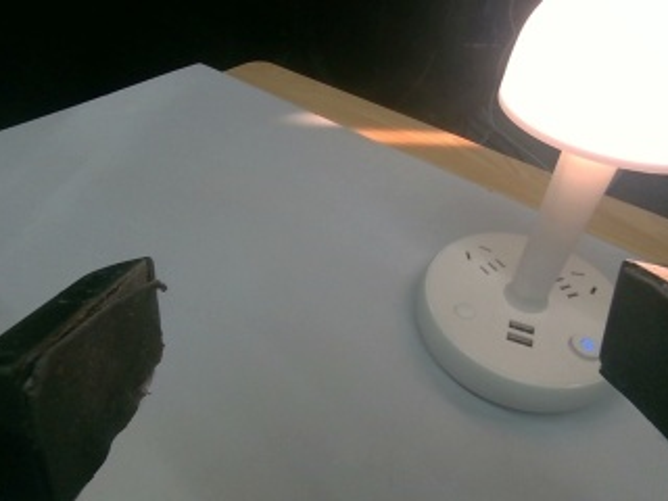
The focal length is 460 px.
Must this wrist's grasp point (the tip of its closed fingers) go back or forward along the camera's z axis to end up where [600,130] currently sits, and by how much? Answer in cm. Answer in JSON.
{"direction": "forward", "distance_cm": 4.4}

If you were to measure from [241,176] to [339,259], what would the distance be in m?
0.132

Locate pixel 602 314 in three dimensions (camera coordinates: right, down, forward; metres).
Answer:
(0.149, 0.035, 0.251)

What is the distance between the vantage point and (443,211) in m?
0.363

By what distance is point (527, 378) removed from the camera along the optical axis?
22.2cm

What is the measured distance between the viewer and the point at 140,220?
346 millimetres

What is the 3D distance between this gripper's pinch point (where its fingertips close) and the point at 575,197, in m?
0.134

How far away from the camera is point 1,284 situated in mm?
294

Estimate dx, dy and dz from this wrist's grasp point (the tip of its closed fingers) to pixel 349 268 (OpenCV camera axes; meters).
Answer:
(0.002, 0.006, 0.203)

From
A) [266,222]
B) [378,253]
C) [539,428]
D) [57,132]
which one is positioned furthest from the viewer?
[57,132]

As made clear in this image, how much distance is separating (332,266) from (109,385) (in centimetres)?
24.8

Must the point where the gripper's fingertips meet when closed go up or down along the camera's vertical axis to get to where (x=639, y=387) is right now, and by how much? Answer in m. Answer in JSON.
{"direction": "down", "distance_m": 0.017}

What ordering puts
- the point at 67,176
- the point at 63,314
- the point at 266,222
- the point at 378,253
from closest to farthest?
the point at 63,314 < the point at 378,253 < the point at 266,222 < the point at 67,176

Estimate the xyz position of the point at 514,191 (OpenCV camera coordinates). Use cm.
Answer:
(16.9, -5.6, 42.3)

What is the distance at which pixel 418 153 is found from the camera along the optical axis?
463 millimetres

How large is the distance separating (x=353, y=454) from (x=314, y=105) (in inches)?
16.42

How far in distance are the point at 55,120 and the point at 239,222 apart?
262 millimetres

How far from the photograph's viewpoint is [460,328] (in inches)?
9.57

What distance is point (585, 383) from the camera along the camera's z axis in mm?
221

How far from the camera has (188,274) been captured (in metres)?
0.307

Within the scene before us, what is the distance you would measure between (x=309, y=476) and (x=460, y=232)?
0.684 feet

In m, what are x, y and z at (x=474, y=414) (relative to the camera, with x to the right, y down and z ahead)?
(0.074, 0.086, 0.239)

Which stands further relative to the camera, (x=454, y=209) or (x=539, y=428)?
(x=454, y=209)

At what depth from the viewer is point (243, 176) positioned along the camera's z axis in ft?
1.292

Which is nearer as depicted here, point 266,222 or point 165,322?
point 165,322

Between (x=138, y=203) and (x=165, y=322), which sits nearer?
(x=165, y=322)

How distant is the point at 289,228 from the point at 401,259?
3.47 inches
